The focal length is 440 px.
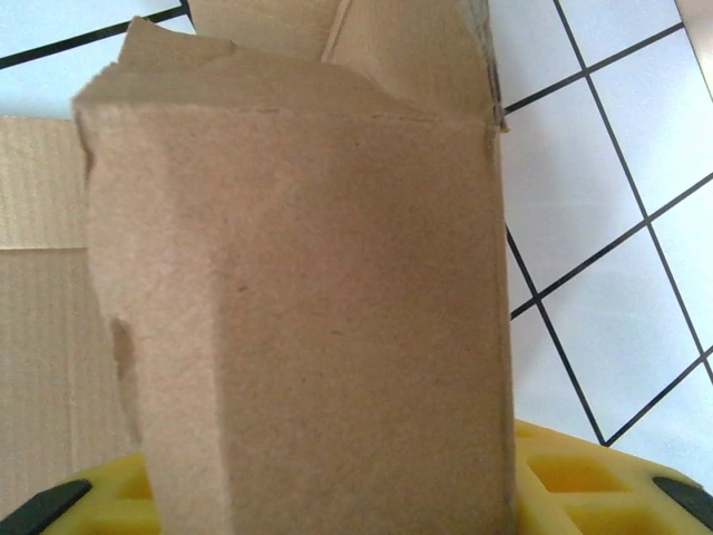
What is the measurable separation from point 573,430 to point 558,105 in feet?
0.616

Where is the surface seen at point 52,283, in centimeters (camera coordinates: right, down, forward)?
(-11.7, 0.4, 16.8)

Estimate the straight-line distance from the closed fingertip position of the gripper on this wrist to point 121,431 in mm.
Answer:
129

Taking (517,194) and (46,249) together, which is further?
(517,194)

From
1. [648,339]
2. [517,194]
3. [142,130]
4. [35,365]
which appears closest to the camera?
[142,130]

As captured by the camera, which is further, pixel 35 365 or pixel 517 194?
pixel 517 194

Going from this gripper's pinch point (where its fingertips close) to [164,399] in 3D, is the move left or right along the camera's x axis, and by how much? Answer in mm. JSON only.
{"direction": "left", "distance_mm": 24}

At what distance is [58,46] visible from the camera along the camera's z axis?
6.77 inches

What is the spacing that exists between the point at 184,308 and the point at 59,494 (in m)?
0.036

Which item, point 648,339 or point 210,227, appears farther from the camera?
point 648,339

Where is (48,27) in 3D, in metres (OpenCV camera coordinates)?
(-0.121, -0.096, 0.171)

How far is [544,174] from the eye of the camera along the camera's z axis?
249mm

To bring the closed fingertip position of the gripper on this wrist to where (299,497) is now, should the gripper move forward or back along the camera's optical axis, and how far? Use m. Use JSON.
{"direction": "back", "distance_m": 0.041}

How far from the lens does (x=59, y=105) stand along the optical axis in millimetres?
171

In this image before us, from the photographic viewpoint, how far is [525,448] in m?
0.069

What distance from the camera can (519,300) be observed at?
0.240 metres

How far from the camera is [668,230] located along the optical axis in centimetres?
28.1

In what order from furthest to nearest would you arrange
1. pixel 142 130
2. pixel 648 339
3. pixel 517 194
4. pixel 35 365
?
pixel 648 339
pixel 517 194
pixel 35 365
pixel 142 130

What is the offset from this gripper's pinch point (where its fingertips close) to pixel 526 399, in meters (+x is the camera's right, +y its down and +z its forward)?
(0.091, 0.035, 0.146)

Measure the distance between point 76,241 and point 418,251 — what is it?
16.3 cm

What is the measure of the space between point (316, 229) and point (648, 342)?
290 mm

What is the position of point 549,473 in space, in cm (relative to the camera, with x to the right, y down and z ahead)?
(3.1, 3.2, 6.9)

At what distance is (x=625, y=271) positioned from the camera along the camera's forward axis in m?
0.267

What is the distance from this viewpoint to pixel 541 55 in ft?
0.826

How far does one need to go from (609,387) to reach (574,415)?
31 millimetres

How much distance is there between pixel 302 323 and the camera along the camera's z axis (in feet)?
0.176

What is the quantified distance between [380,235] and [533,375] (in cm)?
21.6
